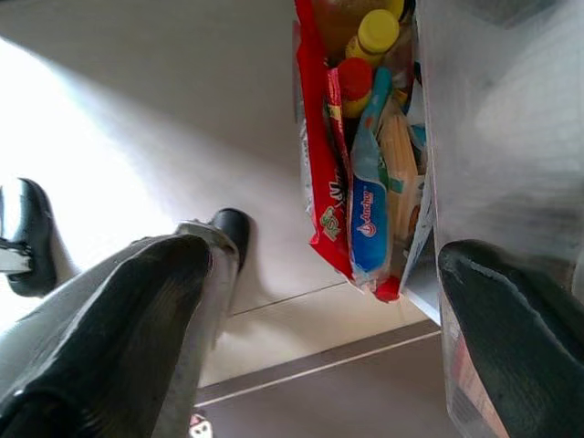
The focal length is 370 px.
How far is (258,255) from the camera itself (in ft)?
2.101

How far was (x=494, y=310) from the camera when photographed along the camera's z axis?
0.077 meters

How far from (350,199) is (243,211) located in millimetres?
366

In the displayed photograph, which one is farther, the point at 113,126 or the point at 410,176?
the point at 113,126

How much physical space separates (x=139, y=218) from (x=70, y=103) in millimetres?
206

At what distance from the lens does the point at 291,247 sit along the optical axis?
0.638 metres

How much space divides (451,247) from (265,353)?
628 mm

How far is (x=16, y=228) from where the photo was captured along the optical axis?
608 millimetres

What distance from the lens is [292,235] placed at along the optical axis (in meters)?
0.634

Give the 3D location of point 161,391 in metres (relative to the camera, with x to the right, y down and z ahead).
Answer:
(-0.026, 0.035, 0.072)

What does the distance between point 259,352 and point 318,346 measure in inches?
4.25

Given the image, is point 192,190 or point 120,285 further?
point 192,190

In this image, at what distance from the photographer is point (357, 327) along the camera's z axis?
664 millimetres

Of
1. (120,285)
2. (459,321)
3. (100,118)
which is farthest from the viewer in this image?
(100,118)

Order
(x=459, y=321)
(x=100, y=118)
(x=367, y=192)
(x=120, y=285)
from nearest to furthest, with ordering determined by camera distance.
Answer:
(x=120, y=285) → (x=459, y=321) → (x=367, y=192) → (x=100, y=118)

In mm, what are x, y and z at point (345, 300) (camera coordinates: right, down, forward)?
(94, 152, 655)

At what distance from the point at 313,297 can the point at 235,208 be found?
20.8 cm

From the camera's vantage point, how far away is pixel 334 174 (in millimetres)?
276

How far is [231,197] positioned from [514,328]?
22.40 inches

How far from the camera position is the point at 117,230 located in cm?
62.2

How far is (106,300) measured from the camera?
62mm

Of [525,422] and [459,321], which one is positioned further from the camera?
[459,321]

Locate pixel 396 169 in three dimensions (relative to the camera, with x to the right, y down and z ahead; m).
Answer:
(0.080, -0.035, 0.285)
